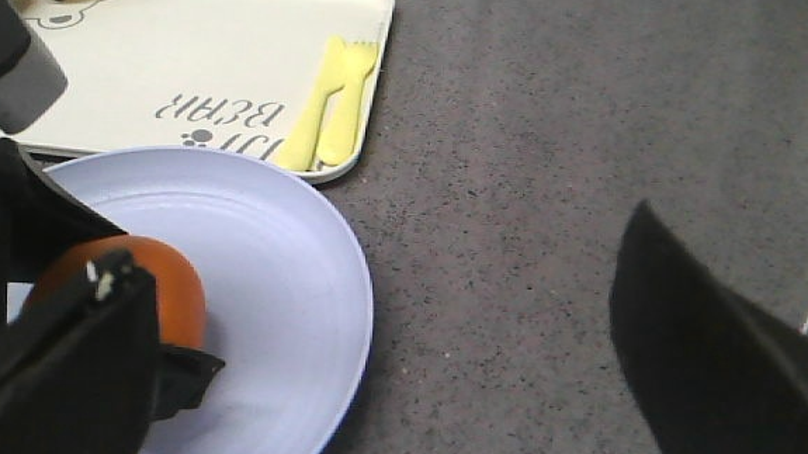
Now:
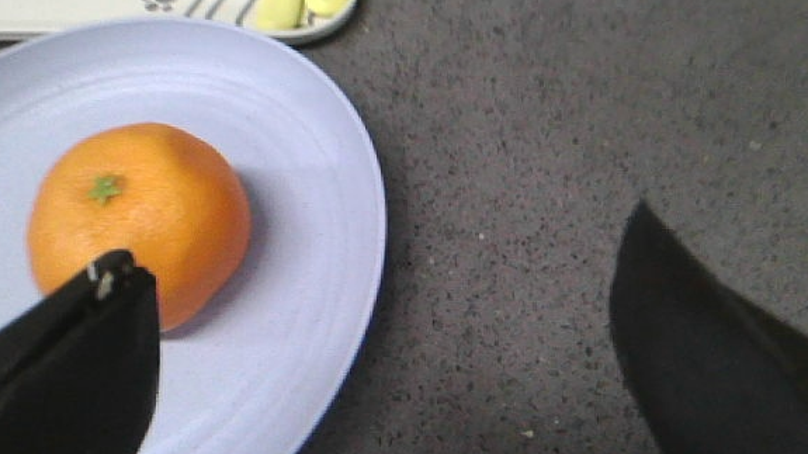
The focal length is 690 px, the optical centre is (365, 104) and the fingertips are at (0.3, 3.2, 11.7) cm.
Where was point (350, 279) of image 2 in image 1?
[338, 371]
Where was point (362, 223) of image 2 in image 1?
[352, 329]
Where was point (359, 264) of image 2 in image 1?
[346, 360]
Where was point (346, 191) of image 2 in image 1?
[340, 303]
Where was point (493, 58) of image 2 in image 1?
[467, 214]
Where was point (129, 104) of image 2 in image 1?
[165, 217]
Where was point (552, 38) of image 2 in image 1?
[515, 204]
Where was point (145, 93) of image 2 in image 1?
[178, 209]
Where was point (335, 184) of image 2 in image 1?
[331, 297]
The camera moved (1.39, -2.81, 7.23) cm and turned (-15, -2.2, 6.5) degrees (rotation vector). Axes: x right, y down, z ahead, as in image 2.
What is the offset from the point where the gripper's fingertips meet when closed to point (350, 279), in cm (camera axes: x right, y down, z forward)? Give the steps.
Same point in image 1: (338, 371)
Lens distortion: small
Without the rotation = (338, 371) rotated by (15, 2.2, -6.5) degrees = (384, 178)
Disparity in y = 178 - 279 = -101 px
Pixels from centre = 178 - 104 = 74 px
Depth = (focal length * move down - pixels from centre * move ahead) / disparity = (690 * (-2.81) - 74 * 7.23) / (-101) = (-1938.9 - 535.02) / (-101) = -2473.92 / (-101) = 24.5 cm
Right of the camera = (x - centre x) * depth / focal length = (350 - 365) * 24.5 / 690 = -0.5 cm
Down from the camera = (y - centre y) * depth / focal length = (279 - 104) * 24.5 / 690 = 6.2 cm
From the fingertips = (right, down, depth) - fingertips = (-0.5, 6.2, 24.5) - (0.3, 3.2, 11.7) = (-0.8, 3.0, 12.8) cm
Between the fingers? no
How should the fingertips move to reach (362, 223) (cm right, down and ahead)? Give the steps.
Same point in image 1: (352, 329)
Lens distortion: small
Without the rotation = (352, 329) rotated by (15, 2.2, -6.5) degrees = (393, 140)
Disparity in y = 140 - 223 = -83 px
Pixels from centre = 140 - 104 = 36 px
Depth = (focal length * move down - pixels from centre * move ahead) / disparity = (690 * (-2.81) - 36 * 7.23) / (-83) = (-1938.9 - 260.28) / (-83) = -2199.18 / (-83) = 26.5 cm
Right of the camera = (x - centre x) * depth / focal length = (362 - 365) * 26.5 / 690 = -0.1 cm
Down from the camera = (y - centre y) * depth / focal length = (223 - 104) * 26.5 / 690 = 4.6 cm
From the fingertips = (right, down, depth) - fingertips = (-0.1, 4.6, 26.5) - (0.3, 3.2, 11.7) = (-0.4, 1.4, 14.8) cm
Between the fingers? no
